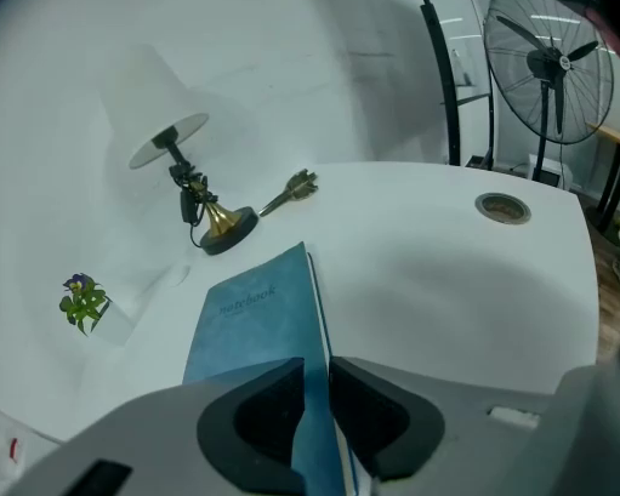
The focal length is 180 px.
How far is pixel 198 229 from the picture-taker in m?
0.424

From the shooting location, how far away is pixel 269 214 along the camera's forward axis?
370 millimetres

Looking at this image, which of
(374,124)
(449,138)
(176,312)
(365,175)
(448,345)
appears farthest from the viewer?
(374,124)

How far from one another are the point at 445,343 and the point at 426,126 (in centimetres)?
125.6

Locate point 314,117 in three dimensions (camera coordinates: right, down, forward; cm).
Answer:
(1.1, -40.5, 50.3)

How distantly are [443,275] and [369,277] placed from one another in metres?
0.065

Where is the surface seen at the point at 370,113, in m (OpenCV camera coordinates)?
(0.231, -0.536, 0.617)

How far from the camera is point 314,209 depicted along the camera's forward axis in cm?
30.8

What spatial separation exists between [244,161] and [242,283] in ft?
1.187

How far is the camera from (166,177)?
34.8cm

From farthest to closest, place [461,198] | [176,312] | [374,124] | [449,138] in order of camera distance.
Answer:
[374,124] → [449,138] → [176,312] → [461,198]

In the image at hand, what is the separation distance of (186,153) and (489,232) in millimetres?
551

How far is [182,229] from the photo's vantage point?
1.314ft

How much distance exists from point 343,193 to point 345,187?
2.6 centimetres

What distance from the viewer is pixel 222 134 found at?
38.8 cm

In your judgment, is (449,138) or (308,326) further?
(449,138)

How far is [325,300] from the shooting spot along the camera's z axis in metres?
0.161

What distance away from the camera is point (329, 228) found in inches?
9.73

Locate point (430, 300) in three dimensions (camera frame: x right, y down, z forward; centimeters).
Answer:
(9.3, 4.0, 12.2)

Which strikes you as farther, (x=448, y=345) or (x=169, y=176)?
(x=169, y=176)

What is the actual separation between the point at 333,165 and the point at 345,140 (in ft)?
0.685

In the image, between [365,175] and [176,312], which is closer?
[176,312]

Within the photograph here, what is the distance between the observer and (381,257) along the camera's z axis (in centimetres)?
17.3
